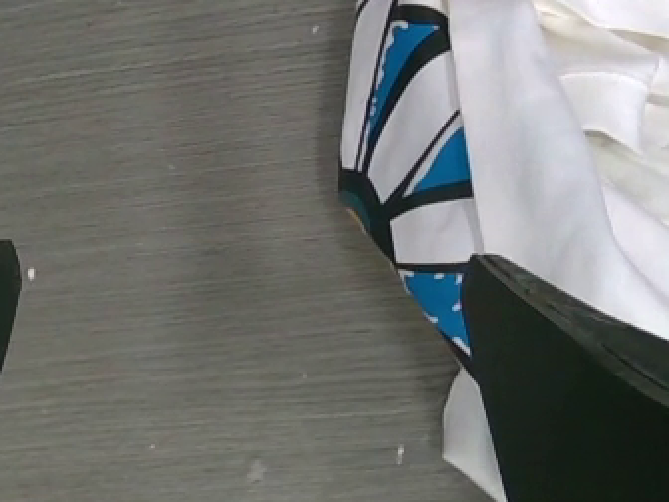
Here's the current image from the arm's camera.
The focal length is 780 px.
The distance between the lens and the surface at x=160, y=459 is 14.0 inches.
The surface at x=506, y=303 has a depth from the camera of 5.2 inches.
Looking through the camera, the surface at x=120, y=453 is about 14.0 inches away.
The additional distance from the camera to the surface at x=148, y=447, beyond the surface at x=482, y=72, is 3.6 inches.
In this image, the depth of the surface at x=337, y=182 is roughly 13.9 inches.
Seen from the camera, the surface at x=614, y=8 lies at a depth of 12.5 inches.
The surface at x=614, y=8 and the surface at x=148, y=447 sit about 10.8 inches from each other.
